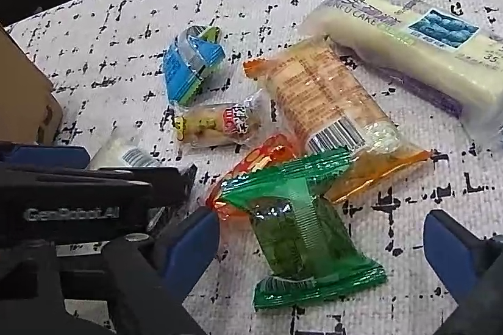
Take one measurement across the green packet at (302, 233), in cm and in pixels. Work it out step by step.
Real size ≈ 5.9 cm
Edge pixels: (283, 163), (322, 300)
Apparent size = √((322 − 283)² + (300 − 163)²) = 142 px
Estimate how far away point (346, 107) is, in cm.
20.9
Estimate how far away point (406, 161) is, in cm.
19.4
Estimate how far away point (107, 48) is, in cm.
34.2
